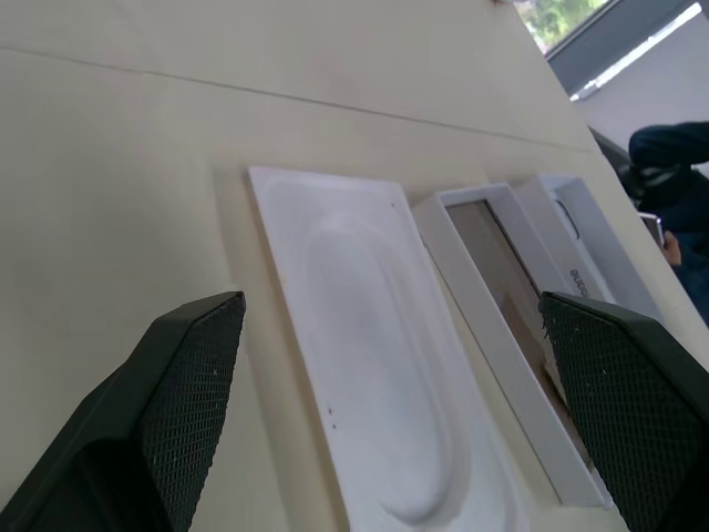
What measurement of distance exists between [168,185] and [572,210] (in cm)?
35.2

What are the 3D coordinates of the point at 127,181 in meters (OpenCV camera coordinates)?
(-0.080, -0.031, 0.153)

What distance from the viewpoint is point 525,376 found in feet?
0.756

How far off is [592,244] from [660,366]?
0.360 m

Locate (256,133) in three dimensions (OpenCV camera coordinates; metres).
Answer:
(-0.045, -0.062, 0.200)

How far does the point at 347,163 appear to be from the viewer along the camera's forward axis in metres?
0.230

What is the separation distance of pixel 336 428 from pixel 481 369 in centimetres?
9.8

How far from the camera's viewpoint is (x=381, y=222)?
0.225 meters

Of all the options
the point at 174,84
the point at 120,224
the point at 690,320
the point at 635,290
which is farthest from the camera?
the point at 690,320

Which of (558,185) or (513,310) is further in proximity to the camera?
(558,185)

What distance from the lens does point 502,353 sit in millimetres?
233

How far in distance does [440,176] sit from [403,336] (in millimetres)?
129

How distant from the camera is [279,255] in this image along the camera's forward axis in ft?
0.584

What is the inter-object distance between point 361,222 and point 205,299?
132 millimetres

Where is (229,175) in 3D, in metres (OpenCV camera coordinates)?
(-0.052, -0.038, 0.181)

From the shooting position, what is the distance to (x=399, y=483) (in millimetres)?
166

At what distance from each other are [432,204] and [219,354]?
0.187 metres

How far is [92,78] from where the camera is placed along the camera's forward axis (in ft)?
0.531

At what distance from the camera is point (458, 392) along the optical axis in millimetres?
207

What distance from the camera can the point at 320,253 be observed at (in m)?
0.192

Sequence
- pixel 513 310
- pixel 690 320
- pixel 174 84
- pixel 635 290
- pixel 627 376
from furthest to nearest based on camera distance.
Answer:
pixel 690 320, pixel 635 290, pixel 513 310, pixel 174 84, pixel 627 376

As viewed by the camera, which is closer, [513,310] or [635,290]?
[513,310]
